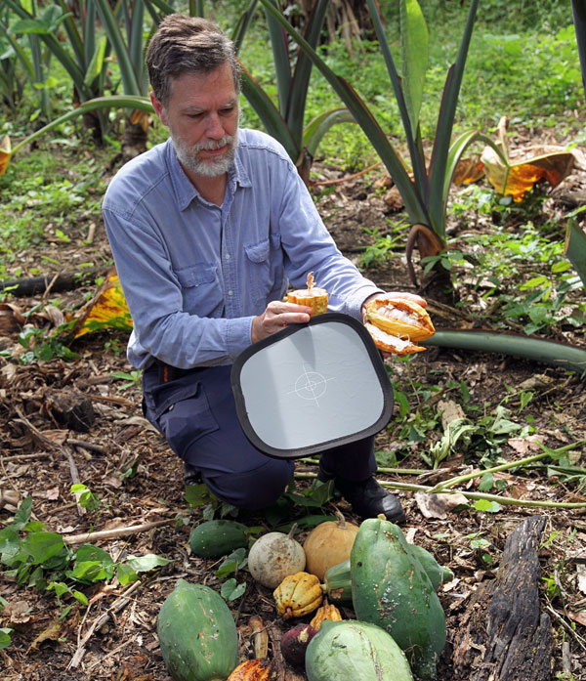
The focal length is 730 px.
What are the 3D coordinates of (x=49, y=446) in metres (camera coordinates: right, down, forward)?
(-0.89, 0.39, 2.65)

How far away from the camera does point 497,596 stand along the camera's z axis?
5.72 feet

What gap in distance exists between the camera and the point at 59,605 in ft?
6.31

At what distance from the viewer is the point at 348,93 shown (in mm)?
2830

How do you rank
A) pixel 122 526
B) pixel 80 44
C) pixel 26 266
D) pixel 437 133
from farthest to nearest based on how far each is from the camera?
pixel 80 44 → pixel 26 266 → pixel 437 133 → pixel 122 526

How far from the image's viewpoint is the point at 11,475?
2.52m

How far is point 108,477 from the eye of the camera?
8.16 feet

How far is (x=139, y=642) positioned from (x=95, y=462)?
89 cm

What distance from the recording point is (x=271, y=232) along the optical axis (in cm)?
238

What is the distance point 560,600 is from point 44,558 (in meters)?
1.33

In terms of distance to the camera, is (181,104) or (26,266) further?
(26,266)

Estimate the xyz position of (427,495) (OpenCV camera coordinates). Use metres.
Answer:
(0.40, 0.47, 2.18)

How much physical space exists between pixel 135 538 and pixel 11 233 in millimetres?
2990

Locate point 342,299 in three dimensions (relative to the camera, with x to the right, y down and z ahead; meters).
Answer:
(0.15, -0.12, 2.16)

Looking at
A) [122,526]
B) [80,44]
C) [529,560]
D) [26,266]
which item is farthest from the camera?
[80,44]

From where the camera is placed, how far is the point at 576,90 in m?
5.36

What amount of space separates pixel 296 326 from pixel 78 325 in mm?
1671

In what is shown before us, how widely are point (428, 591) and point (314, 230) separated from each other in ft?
3.90

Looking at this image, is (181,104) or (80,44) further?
(80,44)

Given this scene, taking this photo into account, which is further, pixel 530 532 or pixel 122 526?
pixel 122 526

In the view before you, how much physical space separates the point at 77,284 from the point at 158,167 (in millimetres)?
1852

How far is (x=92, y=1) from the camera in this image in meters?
5.11

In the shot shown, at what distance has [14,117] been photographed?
661 cm
